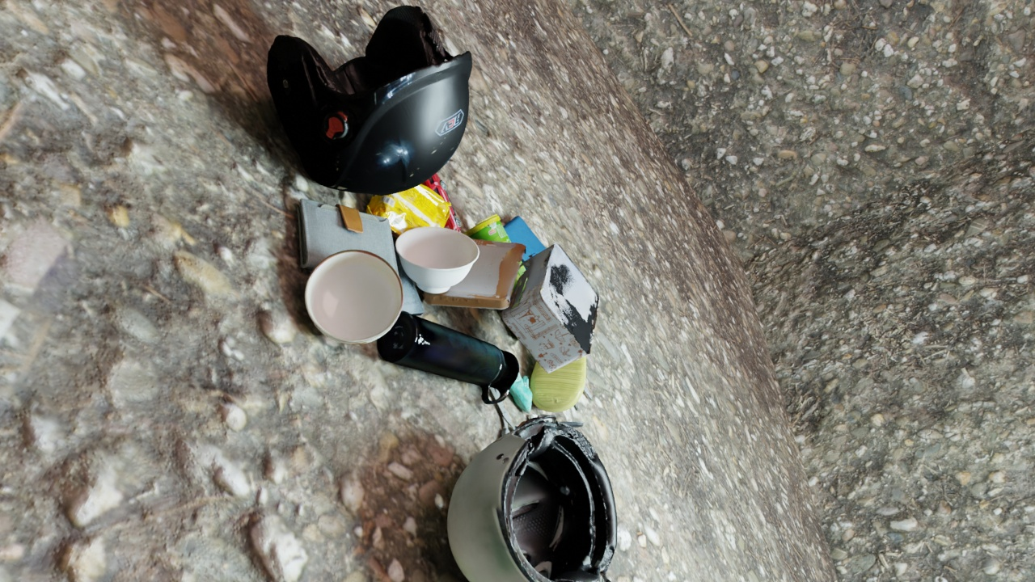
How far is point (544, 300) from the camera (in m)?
1.084
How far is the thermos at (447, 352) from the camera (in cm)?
103.0
